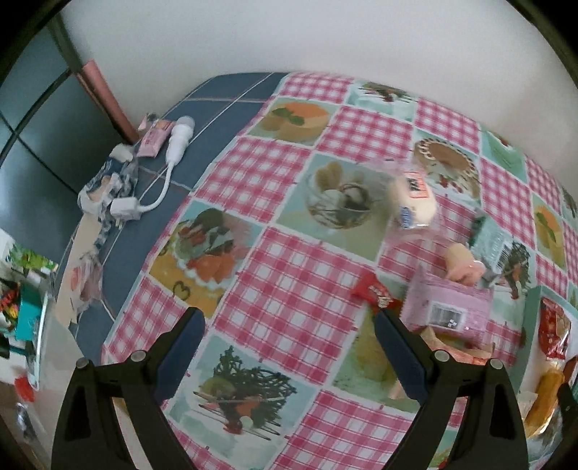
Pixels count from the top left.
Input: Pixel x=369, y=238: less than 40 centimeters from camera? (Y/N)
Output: Y
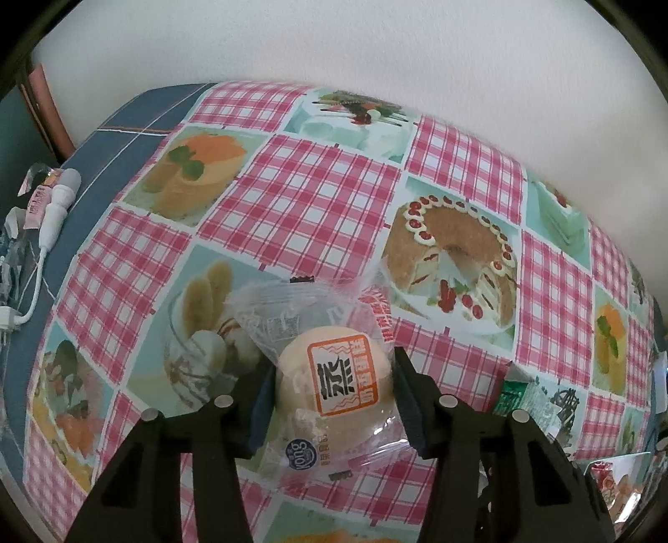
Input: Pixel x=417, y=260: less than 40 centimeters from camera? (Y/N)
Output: Y
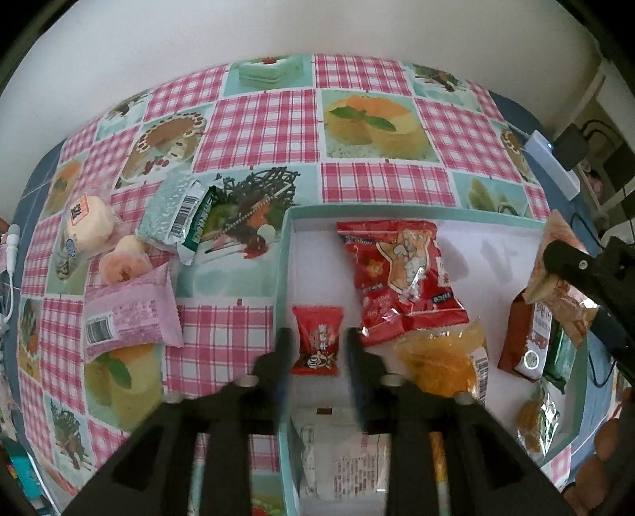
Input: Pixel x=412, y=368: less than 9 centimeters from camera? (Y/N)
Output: N
